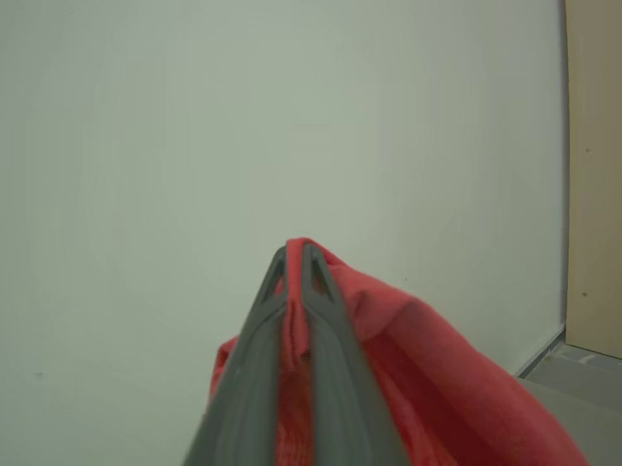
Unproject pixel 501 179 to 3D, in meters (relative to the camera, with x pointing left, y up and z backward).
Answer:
(-0.511, 0.142, -0.871)

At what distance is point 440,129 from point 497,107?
25.3cm

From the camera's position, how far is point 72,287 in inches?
13.50

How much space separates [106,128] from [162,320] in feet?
0.820

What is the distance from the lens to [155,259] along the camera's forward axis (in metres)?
0.398

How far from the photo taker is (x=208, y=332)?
1.439ft

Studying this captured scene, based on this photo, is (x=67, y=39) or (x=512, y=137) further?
(x=512, y=137)

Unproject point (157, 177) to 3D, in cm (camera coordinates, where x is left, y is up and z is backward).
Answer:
(20.0, 7.2, -39.9)

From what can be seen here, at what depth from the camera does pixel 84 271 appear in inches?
13.81

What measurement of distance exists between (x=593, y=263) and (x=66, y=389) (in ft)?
4.631

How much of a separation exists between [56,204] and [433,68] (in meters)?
0.729

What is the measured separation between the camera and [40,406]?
1.046 ft

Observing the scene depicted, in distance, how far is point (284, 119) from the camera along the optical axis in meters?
0.499

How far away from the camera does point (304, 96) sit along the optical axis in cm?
52.0

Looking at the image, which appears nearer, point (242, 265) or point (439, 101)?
point (242, 265)

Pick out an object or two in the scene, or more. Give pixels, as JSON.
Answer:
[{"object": "garment", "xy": [394, 363]}]

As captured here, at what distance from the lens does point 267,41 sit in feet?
1.566

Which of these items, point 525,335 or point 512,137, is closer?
point 512,137
